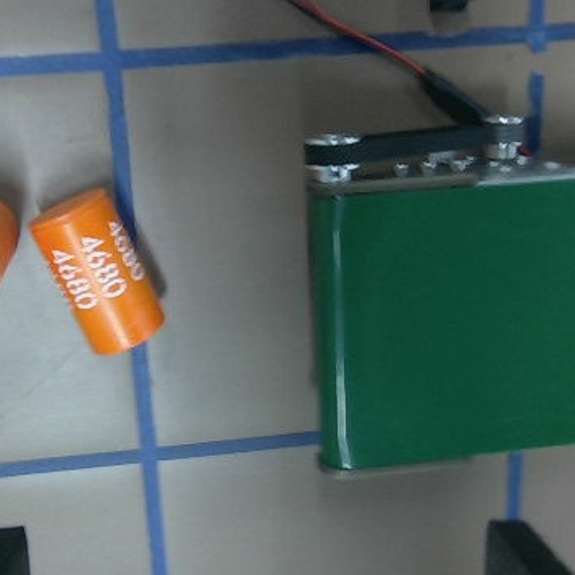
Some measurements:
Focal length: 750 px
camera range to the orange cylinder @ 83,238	380 mm
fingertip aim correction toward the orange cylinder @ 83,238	Left 70 mm and up 50 mm
